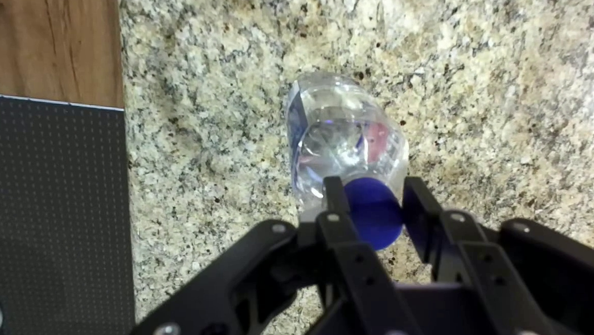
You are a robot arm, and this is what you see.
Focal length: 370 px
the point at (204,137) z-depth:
33.8 cm
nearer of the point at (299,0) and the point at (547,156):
the point at (299,0)
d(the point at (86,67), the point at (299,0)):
107.1 cm
